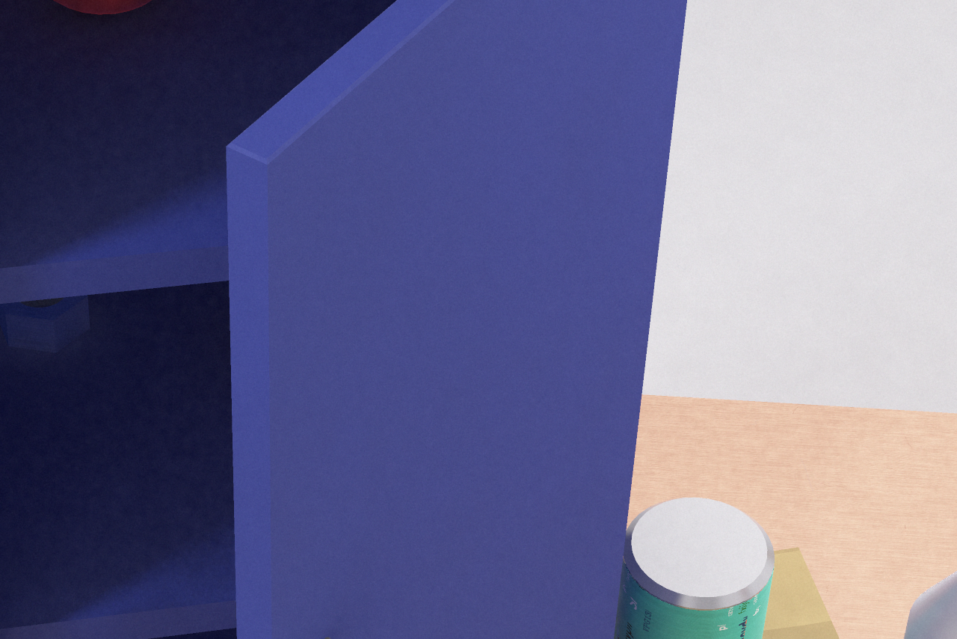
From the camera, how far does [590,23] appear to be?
0.915m

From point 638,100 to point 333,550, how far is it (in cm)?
20.0

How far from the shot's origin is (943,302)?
2708 mm

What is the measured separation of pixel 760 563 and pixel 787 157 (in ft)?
5.157

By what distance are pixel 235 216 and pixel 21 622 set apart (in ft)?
1.372

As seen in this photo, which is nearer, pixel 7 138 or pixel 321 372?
pixel 321 372

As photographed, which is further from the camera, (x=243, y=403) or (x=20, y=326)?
(x=20, y=326)

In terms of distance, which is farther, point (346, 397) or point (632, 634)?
point (632, 634)

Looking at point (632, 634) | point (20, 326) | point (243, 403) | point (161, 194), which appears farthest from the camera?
point (632, 634)

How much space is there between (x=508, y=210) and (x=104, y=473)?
0.359 meters

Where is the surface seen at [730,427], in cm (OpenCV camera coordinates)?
(14.2, 6.1, 156.1)

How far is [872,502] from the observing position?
59.90 inches

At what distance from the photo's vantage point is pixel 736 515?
4.446 feet

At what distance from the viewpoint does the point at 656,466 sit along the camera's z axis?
153.5cm

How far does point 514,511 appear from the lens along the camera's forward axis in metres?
1.038

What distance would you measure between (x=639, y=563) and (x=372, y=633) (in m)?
0.383

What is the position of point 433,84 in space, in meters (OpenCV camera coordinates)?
(-0.014, -0.070, 0.829)

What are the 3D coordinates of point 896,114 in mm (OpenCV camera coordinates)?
(442, -217, 2929)

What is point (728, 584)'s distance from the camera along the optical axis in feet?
4.334

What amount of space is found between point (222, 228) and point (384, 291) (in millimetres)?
193

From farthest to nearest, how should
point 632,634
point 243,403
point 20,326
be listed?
point 632,634 → point 20,326 → point 243,403

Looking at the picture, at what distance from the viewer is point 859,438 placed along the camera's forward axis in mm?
1558

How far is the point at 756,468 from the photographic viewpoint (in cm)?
153.7
